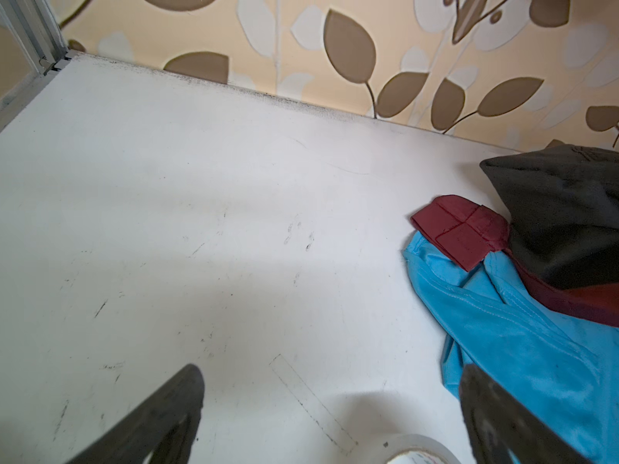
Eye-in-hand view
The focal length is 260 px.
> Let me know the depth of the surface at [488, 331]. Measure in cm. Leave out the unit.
26.8
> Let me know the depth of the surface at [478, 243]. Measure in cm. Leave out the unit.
34.4
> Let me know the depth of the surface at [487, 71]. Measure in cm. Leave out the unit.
43.9
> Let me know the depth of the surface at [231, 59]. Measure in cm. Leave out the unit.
42.9
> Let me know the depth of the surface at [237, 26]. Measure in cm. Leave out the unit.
39.6
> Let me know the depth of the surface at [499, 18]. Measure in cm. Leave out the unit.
37.8
